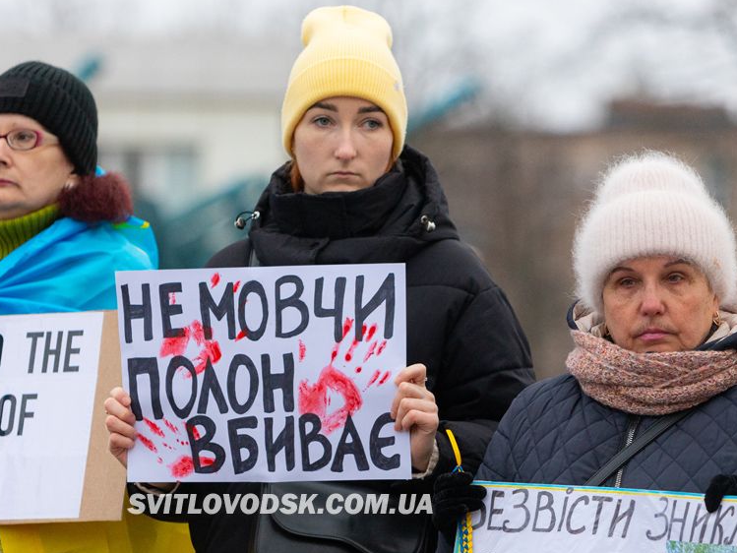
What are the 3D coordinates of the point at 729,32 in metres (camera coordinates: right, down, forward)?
(5.77, -3.89, 52.54)

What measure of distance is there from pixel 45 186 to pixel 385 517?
1961 millimetres

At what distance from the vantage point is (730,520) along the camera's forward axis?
602 cm

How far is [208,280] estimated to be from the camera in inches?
288

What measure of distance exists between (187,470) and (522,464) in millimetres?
971

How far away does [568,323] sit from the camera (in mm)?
7099

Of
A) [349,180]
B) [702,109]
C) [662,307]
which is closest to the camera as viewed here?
[662,307]

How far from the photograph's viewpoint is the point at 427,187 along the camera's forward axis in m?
7.74

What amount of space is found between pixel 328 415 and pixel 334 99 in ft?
3.28

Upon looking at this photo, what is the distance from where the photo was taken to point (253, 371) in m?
7.26

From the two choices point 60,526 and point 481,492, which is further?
point 60,526

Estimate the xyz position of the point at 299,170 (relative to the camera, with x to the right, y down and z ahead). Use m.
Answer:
(-0.17, -0.26, 7.93)

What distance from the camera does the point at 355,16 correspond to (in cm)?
835

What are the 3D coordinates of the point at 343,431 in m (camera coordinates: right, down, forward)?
(-0.05, 0.34, 7.09)

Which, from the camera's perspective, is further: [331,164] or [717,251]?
[331,164]

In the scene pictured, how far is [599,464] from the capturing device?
6408 millimetres

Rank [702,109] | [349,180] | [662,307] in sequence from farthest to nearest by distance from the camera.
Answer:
[702,109]
[349,180]
[662,307]

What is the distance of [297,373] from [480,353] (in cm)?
44

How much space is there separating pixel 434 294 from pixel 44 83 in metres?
1.74

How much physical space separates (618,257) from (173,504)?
1.60 metres

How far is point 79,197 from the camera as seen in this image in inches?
342

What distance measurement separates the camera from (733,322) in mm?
6462
